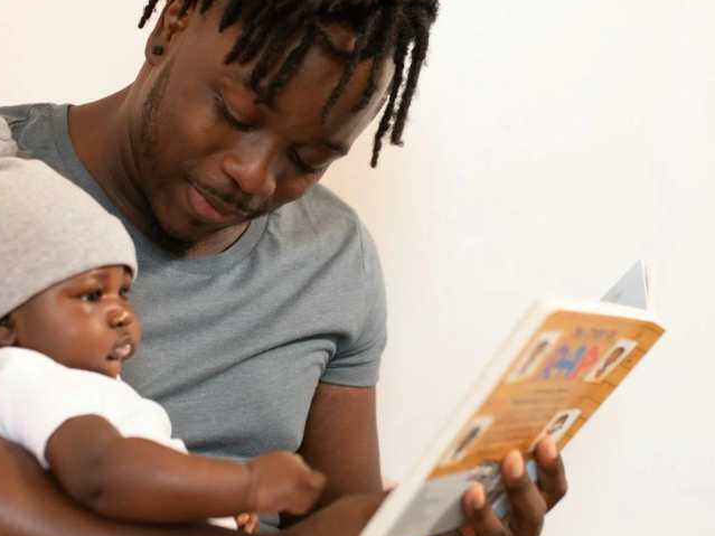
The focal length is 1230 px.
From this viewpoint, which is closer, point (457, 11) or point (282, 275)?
point (282, 275)

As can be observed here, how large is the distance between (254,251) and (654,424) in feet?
3.01

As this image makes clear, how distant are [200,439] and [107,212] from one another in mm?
307

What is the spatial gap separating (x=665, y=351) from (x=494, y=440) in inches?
42.5

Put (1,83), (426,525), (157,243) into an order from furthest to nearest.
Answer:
1. (1,83)
2. (157,243)
3. (426,525)

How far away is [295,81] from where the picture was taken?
1262mm

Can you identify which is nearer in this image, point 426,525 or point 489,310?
point 426,525

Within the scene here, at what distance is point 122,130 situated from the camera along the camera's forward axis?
1383 mm

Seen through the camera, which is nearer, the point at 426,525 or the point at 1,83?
the point at 426,525

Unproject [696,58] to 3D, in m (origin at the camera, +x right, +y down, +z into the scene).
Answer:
(0.55, -0.34, 2.04)

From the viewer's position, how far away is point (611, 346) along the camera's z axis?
1.16 metres

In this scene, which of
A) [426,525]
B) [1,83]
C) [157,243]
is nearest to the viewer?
[426,525]

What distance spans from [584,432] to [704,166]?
50 cm

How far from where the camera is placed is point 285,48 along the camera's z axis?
126cm

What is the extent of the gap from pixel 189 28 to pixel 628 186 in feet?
3.28

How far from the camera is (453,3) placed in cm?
208

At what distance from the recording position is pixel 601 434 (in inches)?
85.7

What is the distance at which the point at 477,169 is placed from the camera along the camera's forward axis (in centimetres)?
215

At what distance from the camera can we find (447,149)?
7.01 feet

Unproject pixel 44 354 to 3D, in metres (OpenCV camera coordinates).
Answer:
(-0.29, 0.08, 1.12)

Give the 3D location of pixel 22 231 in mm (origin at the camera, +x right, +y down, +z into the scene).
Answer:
(-309, -34, 1117)

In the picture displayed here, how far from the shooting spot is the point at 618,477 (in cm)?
219

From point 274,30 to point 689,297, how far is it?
110 cm
